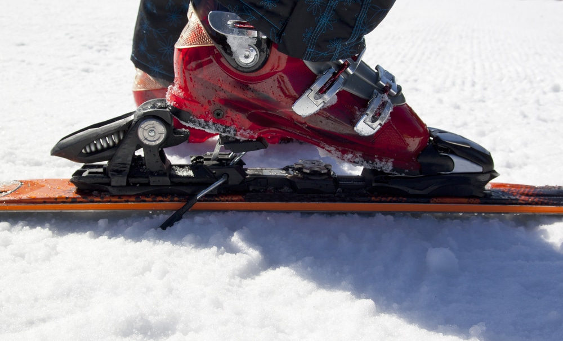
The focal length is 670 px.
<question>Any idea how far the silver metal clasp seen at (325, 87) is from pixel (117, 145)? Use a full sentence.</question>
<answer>The silver metal clasp seen at (325, 87) and pixel (117, 145) are 9.1 inches apart.</answer>
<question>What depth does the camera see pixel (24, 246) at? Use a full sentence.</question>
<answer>The z-distance from the camera to pixel (24, 246) is 25.8 inches.</answer>
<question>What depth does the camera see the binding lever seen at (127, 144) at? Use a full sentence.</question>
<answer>The binding lever seen at (127, 144) is at a depth of 28.1 inches.</answer>
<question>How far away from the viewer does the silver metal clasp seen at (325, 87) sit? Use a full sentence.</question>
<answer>The silver metal clasp seen at (325, 87) sits 27.6 inches from the camera.</answer>
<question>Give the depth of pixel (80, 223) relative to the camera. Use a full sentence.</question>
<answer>Seen from the camera, pixel (80, 223) lies at a depth of 27.6 inches.</answer>
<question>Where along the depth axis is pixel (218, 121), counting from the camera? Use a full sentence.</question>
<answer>Measured from the camera, pixel (218, 121) is 28.4 inches away.</answer>
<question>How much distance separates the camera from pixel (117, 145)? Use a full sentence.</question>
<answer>From the viewpoint of this photo, pixel (117, 145) is 28.3 inches away.</answer>
